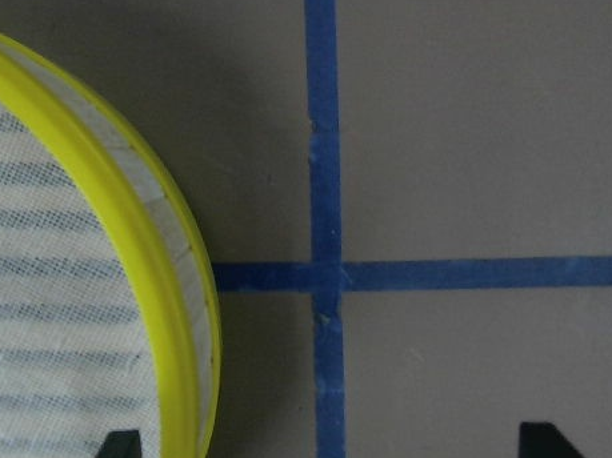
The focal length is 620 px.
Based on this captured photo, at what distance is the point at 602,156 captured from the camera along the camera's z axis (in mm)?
203

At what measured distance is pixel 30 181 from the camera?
0.17 meters

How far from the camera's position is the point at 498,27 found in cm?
19.8

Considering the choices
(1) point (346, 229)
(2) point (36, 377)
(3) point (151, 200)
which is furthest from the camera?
(1) point (346, 229)

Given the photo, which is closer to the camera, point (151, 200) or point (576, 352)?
point (151, 200)

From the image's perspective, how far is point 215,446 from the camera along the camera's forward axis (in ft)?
0.70

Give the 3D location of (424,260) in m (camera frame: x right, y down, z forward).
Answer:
(0.039, 0.010, 0.207)

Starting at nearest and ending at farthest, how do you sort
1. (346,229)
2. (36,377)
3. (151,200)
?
(151,200) → (36,377) → (346,229)

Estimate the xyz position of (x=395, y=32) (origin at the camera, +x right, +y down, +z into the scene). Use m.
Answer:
(0.028, -0.063, 0.197)

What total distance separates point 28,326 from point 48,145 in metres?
0.07

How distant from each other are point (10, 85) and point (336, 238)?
0.11 meters

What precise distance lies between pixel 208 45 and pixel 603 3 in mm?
125

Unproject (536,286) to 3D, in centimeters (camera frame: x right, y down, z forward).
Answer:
(7.6, 1.9, 20.9)

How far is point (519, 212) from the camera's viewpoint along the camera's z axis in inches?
8.09

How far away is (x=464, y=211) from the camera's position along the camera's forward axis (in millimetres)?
205

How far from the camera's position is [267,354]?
0.689 feet

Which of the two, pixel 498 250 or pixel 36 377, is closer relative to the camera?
pixel 36 377

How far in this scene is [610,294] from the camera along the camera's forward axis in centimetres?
20.9

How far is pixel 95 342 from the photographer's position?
0.593 ft

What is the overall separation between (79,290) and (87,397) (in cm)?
3.3

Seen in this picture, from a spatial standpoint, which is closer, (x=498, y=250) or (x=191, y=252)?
(x=191, y=252)

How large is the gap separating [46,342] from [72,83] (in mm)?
78
